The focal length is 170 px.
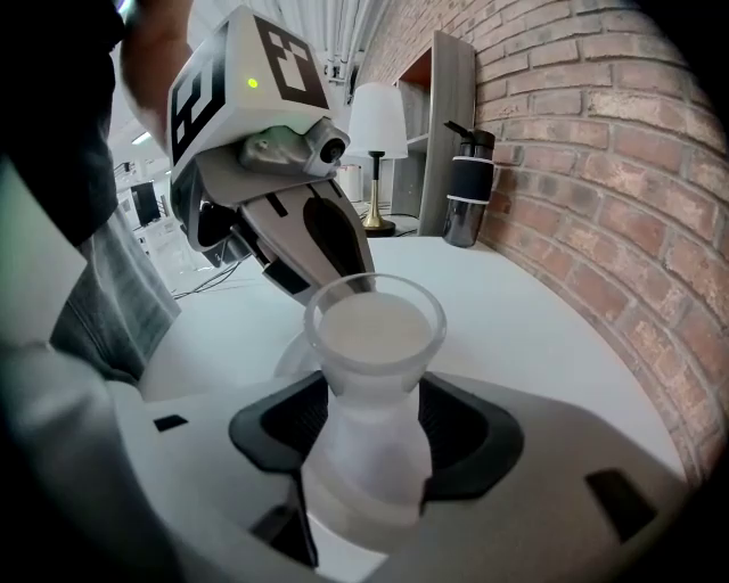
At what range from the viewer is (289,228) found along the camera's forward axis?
81 mm

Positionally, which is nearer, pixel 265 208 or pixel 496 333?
pixel 265 208

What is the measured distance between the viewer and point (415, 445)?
0.089 metres

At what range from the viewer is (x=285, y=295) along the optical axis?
0.723ft

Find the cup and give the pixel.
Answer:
[370, 342]

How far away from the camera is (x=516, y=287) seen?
245 mm

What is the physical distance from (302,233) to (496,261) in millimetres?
389

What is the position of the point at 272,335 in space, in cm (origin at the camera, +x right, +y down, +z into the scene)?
(-10.2, 4.9, 16.6)

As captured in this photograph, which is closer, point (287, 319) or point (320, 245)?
point (320, 245)

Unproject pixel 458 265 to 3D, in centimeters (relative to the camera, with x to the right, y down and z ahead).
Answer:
(16.6, -4.2, 29.8)

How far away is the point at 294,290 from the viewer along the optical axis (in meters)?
0.096

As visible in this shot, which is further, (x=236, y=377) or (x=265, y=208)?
(x=236, y=377)

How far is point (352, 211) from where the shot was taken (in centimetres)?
13.3

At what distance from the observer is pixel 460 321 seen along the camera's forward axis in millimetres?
188

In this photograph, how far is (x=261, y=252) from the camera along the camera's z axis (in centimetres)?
8.7

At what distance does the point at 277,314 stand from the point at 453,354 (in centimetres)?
19.8

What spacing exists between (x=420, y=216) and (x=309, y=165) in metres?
0.445

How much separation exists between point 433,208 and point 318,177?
1.434 feet
